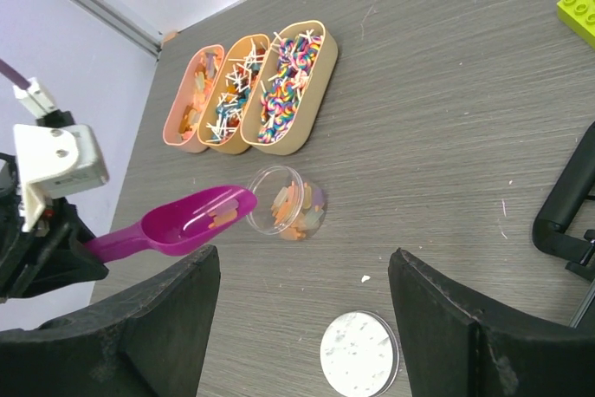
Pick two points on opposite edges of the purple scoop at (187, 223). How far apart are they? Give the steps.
Actual size ≈ 16.3 cm
Endpoints: (99, 259), (255, 197)
Size in pixels = sqrt((255 - 99)^2 + (259 - 197)^2) = 168 px
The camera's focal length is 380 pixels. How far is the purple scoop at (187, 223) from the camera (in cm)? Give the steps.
Distance from the camera = focal length * actual size / size in pixels = 380 * 16.3 / 168 = 36.9 cm
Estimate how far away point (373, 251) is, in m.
0.406
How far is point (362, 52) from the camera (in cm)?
50.1
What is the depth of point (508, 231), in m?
0.335
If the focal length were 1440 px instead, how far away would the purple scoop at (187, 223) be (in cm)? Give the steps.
Distance from the camera = focal length * actual size / size in pixels = 1440 * 16.3 / 168 = 139.7 cm
